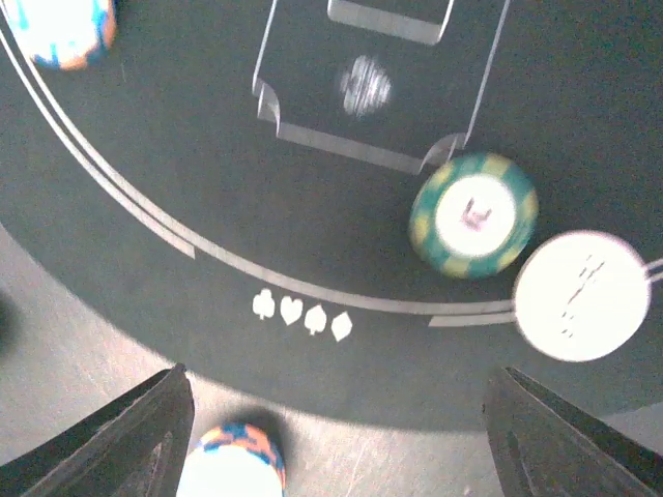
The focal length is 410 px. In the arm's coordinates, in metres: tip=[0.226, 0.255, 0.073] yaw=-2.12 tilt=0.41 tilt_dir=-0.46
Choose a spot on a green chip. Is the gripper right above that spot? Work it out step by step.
Green chip: pixel (474, 209)
Going straight down, the gripper lands at: (344, 325)
Error right in the picture: about 0.046 m
Error up in the picture: about 0.044 m
Picture right, in the arm's axes = (cos(yaw), sin(yaw)) = (cos(-2.12), sin(-2.12)) = (-0.522, -0.853)
Picture up, in the arm's axes = (-sin(yaw), cos(yaw)) = (0.853, -0.522)
Move = error right * picture right + error up * picture up = 0.046 * (-0.522, -0.853) + 0.044 * (0.853, -0.522) = (0.014, -0.062) m
Target = tip + move = (0.226, 0.255) + (0.014, -0.062) = (0.240, 0.193) m
Length of the move = sqrt(0.014^2 + (-0.062)^2) = 0.064 m
Lined up (within 0.02 m)? 0.064 >= 0.02, so no
